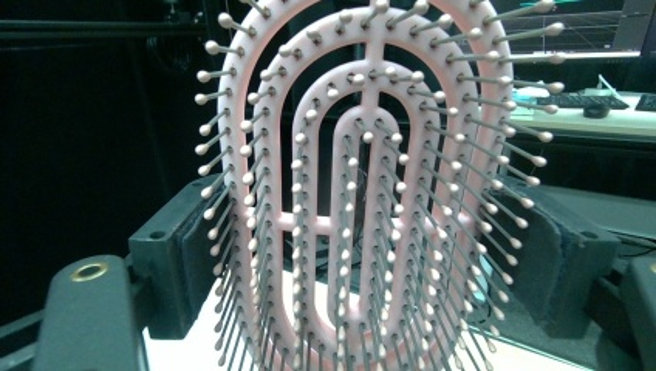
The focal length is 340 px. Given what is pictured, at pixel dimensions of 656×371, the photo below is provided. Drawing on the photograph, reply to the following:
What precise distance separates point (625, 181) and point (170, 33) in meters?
1.760

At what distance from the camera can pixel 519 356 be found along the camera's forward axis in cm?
35.7

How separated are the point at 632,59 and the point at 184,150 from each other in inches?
65.19

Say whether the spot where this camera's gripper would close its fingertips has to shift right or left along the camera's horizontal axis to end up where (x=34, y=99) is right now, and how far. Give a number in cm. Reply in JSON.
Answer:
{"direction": "left", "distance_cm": 75.5}

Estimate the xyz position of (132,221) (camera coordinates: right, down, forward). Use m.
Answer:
(-0.721, 0.136, 1.236)

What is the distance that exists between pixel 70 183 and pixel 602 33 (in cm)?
178.3

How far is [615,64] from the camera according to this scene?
1.254m

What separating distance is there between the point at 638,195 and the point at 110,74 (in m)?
1.961

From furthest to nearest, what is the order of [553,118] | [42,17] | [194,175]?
[194,175] → [553,118] → [42,17]

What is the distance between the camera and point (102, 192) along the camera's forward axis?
1106 millimetres

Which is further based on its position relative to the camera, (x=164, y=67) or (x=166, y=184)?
(x=166, y=184)

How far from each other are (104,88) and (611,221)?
1919 millimetres

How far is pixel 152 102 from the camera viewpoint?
119.9 centimetres

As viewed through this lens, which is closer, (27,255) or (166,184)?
(27,255)

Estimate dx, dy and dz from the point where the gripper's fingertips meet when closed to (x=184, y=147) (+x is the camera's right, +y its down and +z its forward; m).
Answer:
(-0.597, -0.162, 1.273)

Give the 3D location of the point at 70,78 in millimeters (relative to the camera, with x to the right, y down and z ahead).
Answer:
(-707, -295, 918)

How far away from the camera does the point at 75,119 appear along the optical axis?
37.99 inches

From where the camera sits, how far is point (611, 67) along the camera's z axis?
1.252 meters

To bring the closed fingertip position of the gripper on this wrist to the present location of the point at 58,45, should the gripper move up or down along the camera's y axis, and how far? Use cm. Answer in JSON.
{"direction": "up", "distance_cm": 36.6}

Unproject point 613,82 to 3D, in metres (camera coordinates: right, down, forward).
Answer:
(1.095, -0.393, 1.278)

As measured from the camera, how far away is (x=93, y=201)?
107.7cm

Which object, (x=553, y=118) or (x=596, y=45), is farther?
(x=596, y=45)

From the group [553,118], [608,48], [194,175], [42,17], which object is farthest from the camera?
[194,175]

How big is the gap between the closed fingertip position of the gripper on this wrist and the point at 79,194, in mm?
1197

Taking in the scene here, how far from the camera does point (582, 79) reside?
1.278 m

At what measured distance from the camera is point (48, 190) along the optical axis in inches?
37.04

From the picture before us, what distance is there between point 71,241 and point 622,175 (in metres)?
2.008
